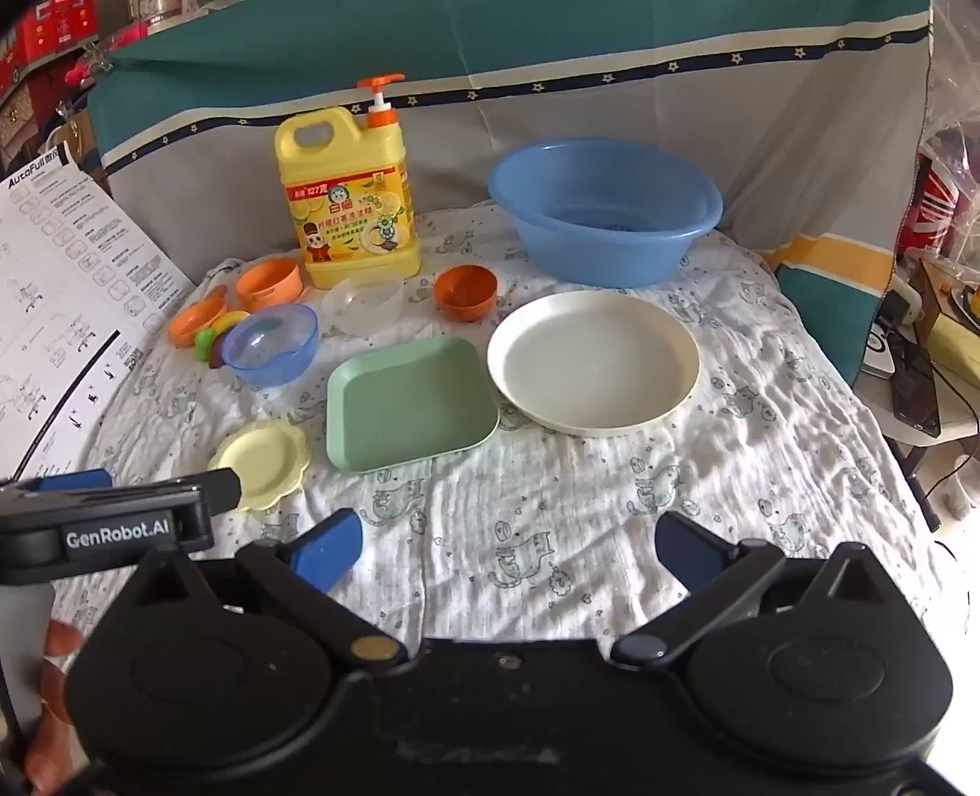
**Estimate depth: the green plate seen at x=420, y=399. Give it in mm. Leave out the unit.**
391

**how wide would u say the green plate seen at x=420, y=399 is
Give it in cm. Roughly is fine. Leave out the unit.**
15

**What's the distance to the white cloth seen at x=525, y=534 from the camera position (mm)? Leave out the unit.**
298

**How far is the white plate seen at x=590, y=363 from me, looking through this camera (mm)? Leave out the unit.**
408

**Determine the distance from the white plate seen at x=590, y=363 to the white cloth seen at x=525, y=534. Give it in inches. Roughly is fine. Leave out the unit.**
7

